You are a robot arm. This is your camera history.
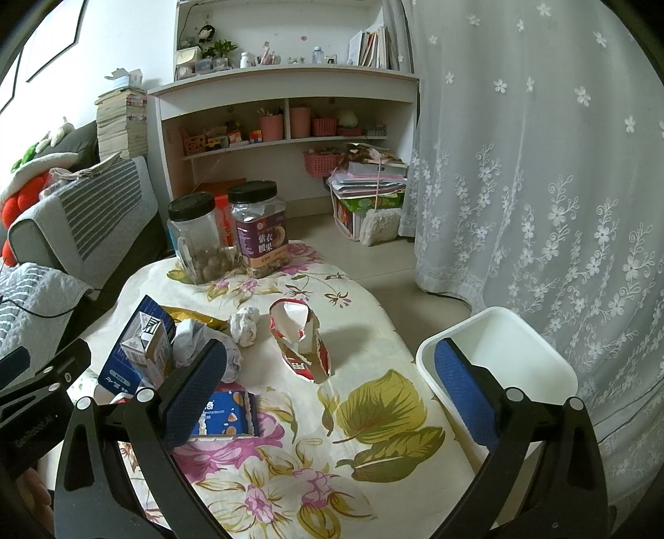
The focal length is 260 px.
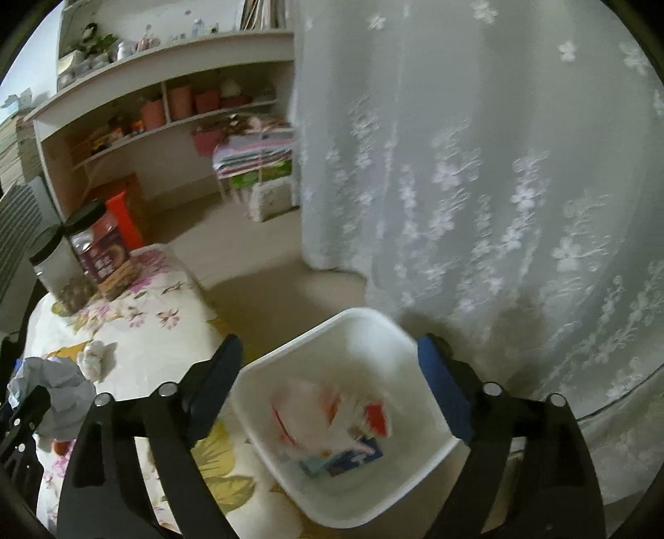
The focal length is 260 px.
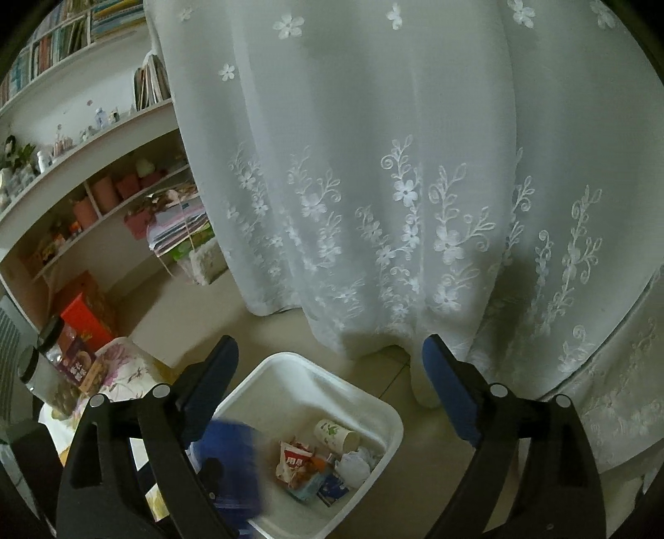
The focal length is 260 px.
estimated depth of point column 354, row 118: 27.6 centimetres
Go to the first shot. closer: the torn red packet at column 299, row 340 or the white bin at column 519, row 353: the torn red packet
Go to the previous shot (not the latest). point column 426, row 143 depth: 30.4 centimetres
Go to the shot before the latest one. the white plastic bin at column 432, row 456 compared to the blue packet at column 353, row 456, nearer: the white plastic bin
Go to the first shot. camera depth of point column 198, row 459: 19.1 centimetres
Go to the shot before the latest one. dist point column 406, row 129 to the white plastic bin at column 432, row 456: 43.1 centimetres
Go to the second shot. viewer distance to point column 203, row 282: 74.6 centimetres
